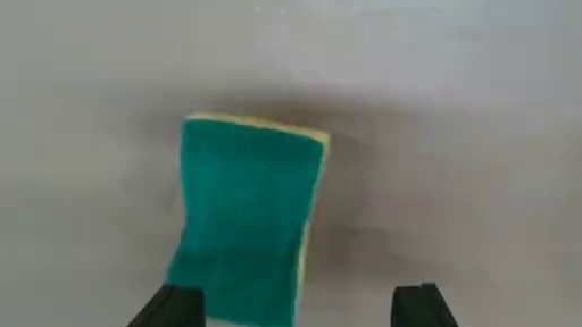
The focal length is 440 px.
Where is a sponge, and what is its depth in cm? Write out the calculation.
Location: (251, 169)
Edges: (185, 209), (307, 232)
Apparent size = √((307 − 185)² + (232 − 209)²) = 124 px
Real size ≈ 6.2 cm
Distance from the camera = focal length × real size ÷ apparent size = 440 × 6.2 ÷ 124 = 22.0 cm
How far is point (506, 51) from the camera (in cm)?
22.2
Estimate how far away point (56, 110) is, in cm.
23.5
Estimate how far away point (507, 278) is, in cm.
24.9
